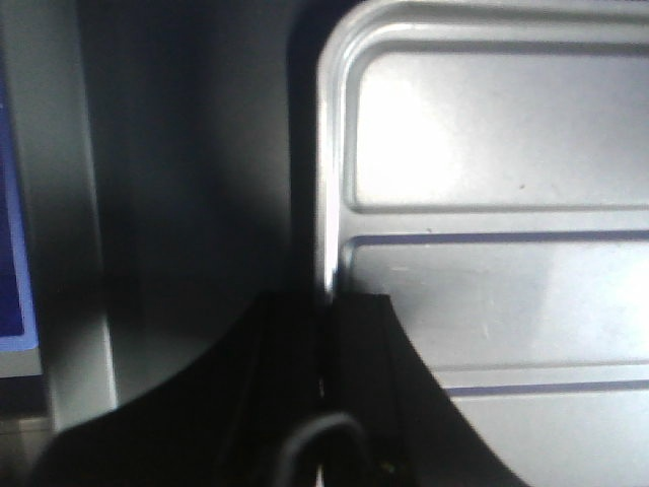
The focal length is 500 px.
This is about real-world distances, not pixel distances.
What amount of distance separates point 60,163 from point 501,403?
12.3 centimetres

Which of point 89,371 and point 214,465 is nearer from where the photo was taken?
point 214,465

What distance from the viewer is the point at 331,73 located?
0.11 meters

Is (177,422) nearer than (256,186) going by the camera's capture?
Yes

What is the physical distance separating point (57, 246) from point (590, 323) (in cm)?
12.9

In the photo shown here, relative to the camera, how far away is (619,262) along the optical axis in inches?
4.77

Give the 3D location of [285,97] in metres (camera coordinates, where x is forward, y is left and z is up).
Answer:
(0.113, 0.006, 0.028)

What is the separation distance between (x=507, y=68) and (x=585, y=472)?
115mm

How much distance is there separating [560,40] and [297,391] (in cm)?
9.3

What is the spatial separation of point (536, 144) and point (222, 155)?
2.81 inches

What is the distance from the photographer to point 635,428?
0.460 feet

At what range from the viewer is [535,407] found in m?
0.14

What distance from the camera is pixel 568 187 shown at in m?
0.12

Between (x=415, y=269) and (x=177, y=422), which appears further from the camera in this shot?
(x=415, y=269)

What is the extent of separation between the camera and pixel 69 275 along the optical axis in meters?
0.12

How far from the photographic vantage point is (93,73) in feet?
0.36

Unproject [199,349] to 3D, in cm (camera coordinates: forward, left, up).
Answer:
(13.1, 3.0, -3.3)

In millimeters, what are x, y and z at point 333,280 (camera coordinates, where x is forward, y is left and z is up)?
(118, -4, -14)

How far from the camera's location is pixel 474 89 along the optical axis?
0.11 metres

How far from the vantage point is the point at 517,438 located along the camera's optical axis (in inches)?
5.44

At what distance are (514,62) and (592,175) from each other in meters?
0.03
